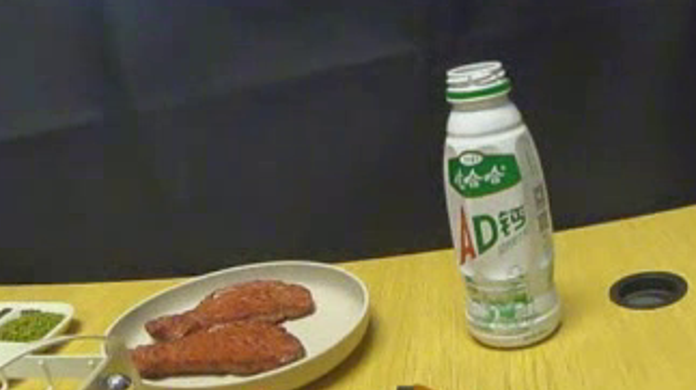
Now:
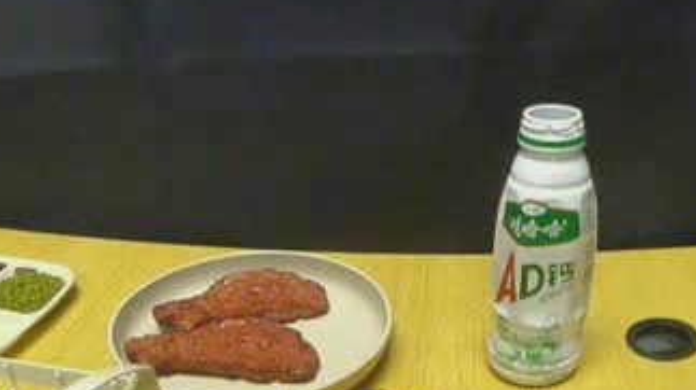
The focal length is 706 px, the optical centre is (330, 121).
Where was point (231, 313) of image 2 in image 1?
[220, 320]
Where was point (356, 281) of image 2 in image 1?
[336, 277]
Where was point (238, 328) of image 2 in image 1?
[225, 330]
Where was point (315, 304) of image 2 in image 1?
[301, 305]
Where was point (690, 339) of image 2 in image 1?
[677, 287]
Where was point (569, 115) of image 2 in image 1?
[489, 66]
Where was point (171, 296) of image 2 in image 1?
[163, 312]
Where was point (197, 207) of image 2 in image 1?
[192, 241]
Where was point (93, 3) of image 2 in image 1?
[71, 58]
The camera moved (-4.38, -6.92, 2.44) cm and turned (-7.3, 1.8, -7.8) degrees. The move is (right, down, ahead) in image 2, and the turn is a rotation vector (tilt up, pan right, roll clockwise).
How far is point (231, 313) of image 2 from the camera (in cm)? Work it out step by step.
Same point in image 1: (220, 320)
Lens distortion: too large to triangulate
Estimated depth ≈ 49.9 cm
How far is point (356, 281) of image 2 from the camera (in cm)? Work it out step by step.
Same point in image 1: (336, 277)
Lens distortion: too large to triangulate
Estimated depth ≈ 52.6 cm
